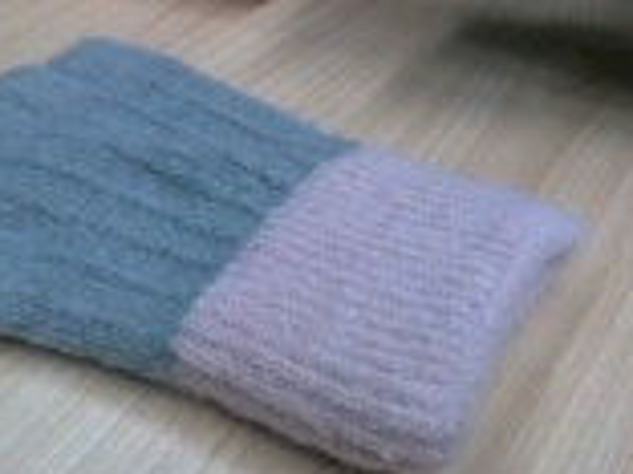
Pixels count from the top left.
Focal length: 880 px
Query: Figure out whether the surface at column 622, row 91 or the surface at column 233, row 419 is nearer the camera.
Result: the surface at column 233, row 419
Query: does the surface at column 95, row 257 exceed 120 mm in distance from the camera
Result: yes
Query: What distance separates the surface at column 298, row 83 from the camera?
Result: 266 mm
Query: How far is the surface at column 42, row 378 from where the picture was taken?
Result: 166 mm
Query: What is the depth value of the surface at column 383, row 131?
Result: 247 mm
Query: What's the camera depth reading for the surface at column 119, row 265?
Result: 175 mm
